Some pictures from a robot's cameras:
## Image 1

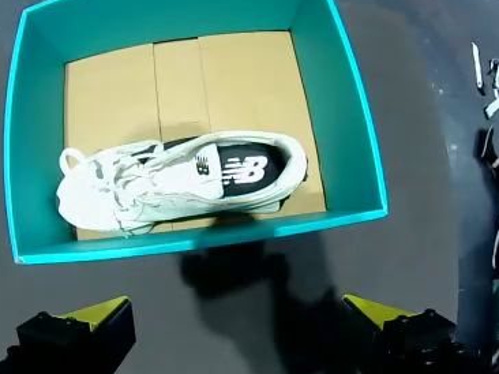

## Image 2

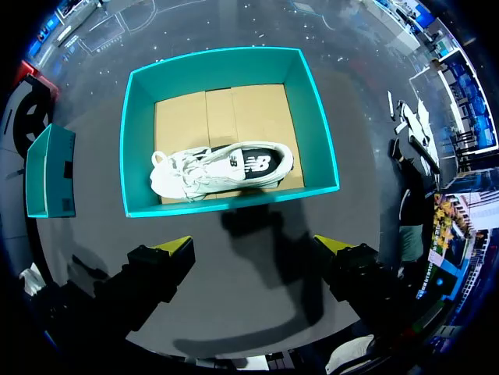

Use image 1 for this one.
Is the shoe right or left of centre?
left
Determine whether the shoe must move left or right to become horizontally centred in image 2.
left
